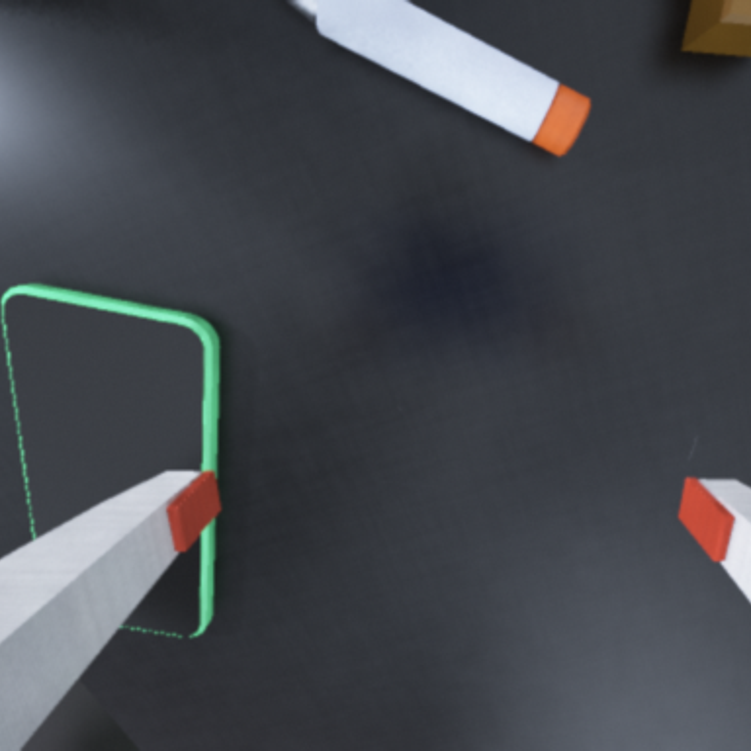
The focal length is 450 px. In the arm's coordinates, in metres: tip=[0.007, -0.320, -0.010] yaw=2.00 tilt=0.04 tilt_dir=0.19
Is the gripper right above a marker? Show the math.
Marker: pixel (454, 67)
Going straight down, the gripper lands at: (451, 389)
Offset right in the picture ≈ -0.001 m
Offset up in the picture ≈ 0.099 m
Picture right, in the arm's axes = (cos(yaw), sin(yaw)) = (cos(2.00), sin(2.00)) = (-0.416, 0.909)
Picture up, in the arm's axes = (-sin(yaw), cos(yaw)) = (-0.909, -0.416)
Move = offset right · picture right + offset up · picture up = -0.001 · (-0.416, 0.909) + 0.099 · (-0.909, -0.416) = (-0.090, -0.042) m
New position = tip + move = (0.007, -0.320) + (-0.090, -0.042) = (-0.083, -0.362) m
Distance to move = √((-0.090)² + (-0.042)²) = 0.099 m
Lined up (within 0.02 m)? 0.099 ≥ 0.02, so no
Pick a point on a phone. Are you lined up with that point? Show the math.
Phone: pixel (116, 421)
Going straight down, the gripper lands at: (451, 389)
Offset right in the picture ≈ -0.125 m
Offset up in the picture ≈ -0.012 m
Picture right, in the arm's axes = (cos(yaw), sin(yaw)) = (cos(2.00), sin(2.00)) = (-0.416, 0.909)
Picture up, in the arm's axes = (-sin(yaw), cos(yaw)) = (-0.909, -0.416)
Move = offset right · picture right + offset up · picture up = -0.125 · (-0.416, 0.909) + (-0.012) · (-0.909, -0.416) = (0.063, -0.109) m
New position = tip + move = (0.007, -0.320) + (0.063, -0.109) = (0.070, -0.429) m
Distance to move = √(0.063² + (-0.109)²) = 0.126 m
Lined up (within 0.02 m)? 0.126 ≥ 0.02, so no
